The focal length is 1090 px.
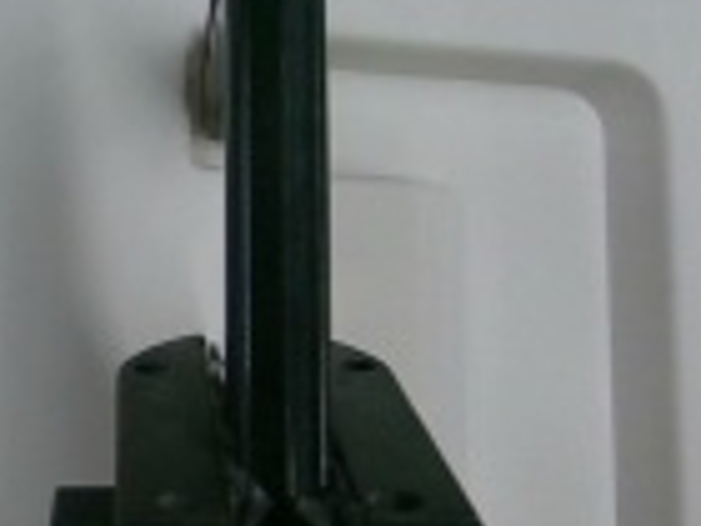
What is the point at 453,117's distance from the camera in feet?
0.613

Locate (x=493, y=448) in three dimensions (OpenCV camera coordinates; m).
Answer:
(0.022, 0.030, 0.179)

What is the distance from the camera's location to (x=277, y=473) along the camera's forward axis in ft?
0.285

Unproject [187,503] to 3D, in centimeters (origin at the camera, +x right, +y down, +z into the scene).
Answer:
(-1.2, 1.8, 8.1)

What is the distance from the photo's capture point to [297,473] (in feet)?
0.286

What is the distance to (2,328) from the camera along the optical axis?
0.144 metres

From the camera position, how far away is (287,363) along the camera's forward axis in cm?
8.9

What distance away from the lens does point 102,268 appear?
0.153 m

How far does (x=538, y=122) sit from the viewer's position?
0.191 meters

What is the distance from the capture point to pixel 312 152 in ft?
0.305

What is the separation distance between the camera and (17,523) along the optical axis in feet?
0.451

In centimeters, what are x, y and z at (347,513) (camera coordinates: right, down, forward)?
(0.0, 1.9, 8.2)
